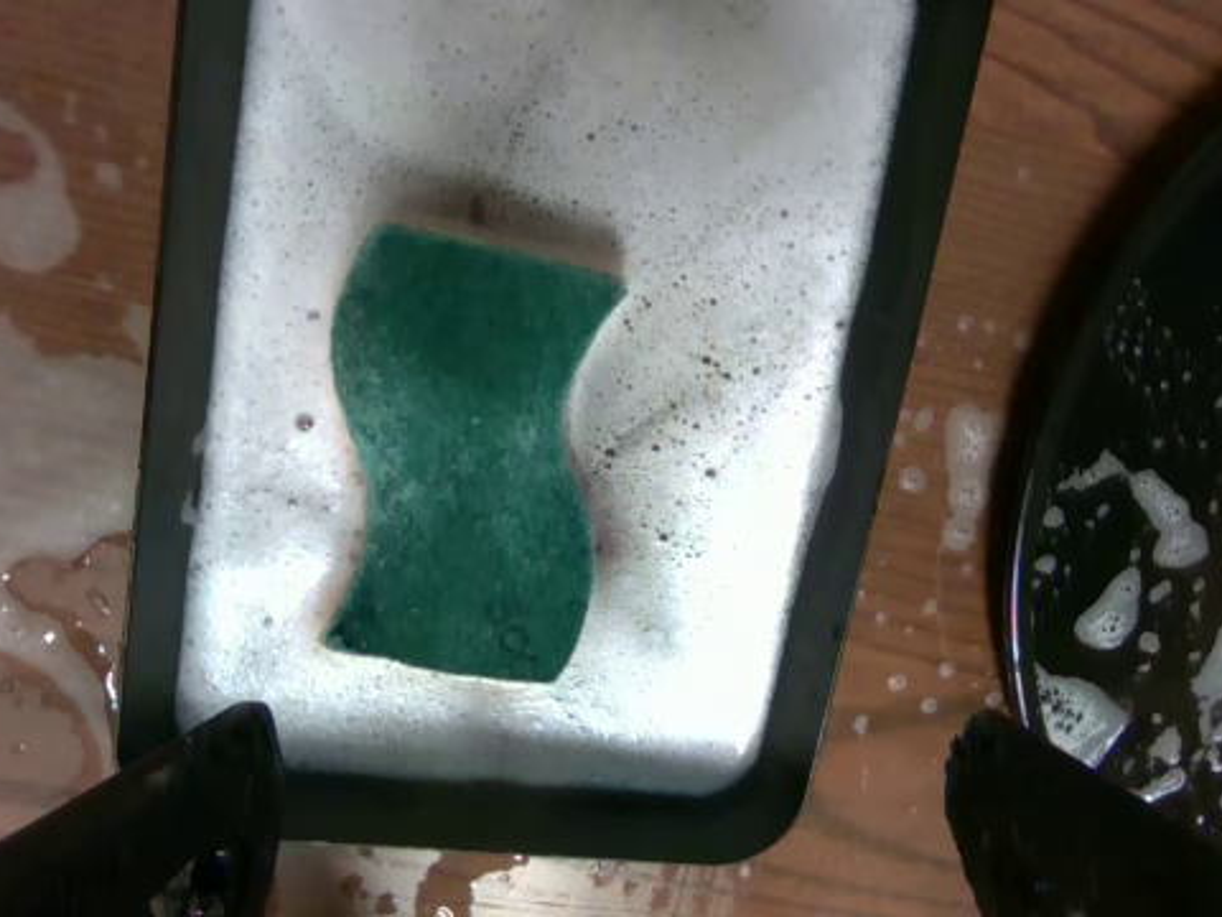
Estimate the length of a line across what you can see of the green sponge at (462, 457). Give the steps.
True span ≈ 11.5 cm
Edge pixels: (440, 668), (485, 245)
Apparent span = √((485 − 440)² + (668 − 245)²) = 425 px
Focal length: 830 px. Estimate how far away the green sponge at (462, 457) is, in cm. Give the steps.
Distance = focal length × true span ÷ apparent span = 830 × 11.5 ÷ 425 = 22.5 cm
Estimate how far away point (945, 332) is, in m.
0.27
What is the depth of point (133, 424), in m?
0.23
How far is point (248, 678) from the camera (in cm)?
23.5
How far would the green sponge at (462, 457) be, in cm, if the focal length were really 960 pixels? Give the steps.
Distance = focal length × true span ÷ apparent span = 960 × 11.5 ÷ 425 = 26.0 cm
